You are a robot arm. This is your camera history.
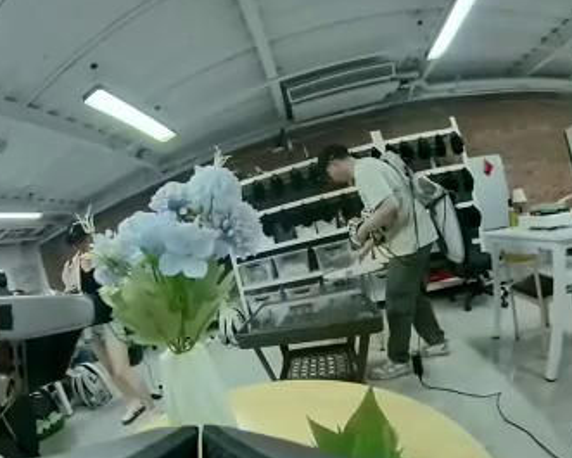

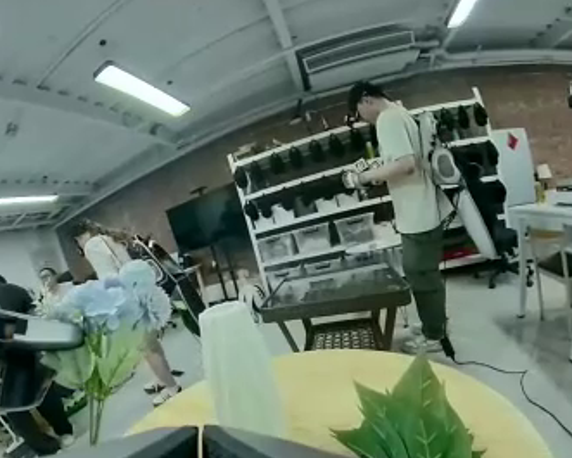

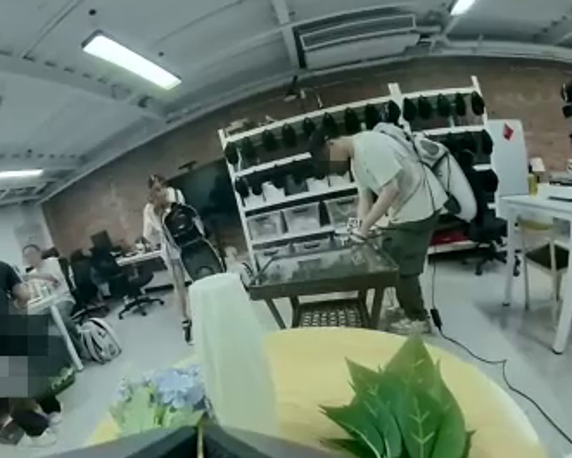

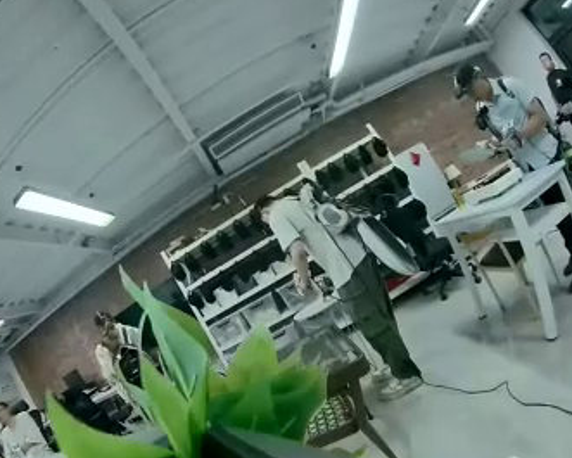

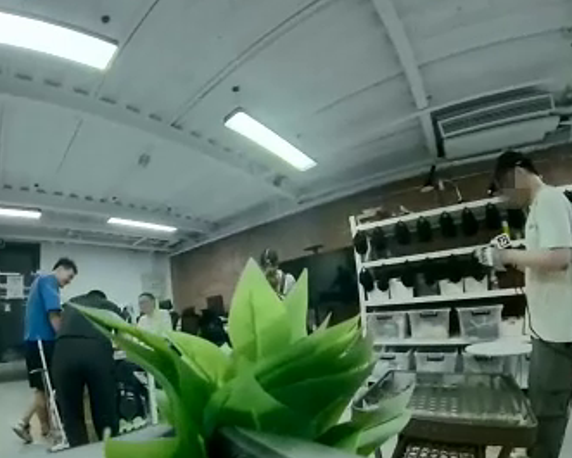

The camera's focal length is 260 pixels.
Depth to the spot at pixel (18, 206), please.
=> 2.43 meters
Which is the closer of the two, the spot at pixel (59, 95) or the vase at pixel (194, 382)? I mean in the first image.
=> The vase at pixel (194, 382)
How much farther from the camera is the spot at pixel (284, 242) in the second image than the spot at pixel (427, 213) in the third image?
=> 1.68 meters
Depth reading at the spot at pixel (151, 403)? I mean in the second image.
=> 1.46 meters
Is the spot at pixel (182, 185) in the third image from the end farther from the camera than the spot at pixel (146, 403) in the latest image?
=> Yes
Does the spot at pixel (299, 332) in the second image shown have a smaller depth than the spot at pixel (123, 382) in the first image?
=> No
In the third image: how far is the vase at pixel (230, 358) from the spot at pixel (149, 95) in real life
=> 4.03 meters
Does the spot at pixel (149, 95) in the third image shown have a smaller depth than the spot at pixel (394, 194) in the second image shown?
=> No
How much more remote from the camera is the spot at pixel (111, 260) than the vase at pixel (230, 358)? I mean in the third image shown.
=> 3.20 meters
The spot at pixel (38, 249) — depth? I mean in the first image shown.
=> 3.68 meters
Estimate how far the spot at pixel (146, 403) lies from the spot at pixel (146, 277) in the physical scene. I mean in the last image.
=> 3.69 meters
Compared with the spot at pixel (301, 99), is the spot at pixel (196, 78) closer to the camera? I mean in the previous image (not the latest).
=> Yes
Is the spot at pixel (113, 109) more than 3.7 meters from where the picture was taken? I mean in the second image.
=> No
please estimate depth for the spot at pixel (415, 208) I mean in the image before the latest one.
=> 3.07 meters
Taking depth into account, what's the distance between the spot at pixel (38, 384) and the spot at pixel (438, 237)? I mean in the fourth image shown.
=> 6.73 meters
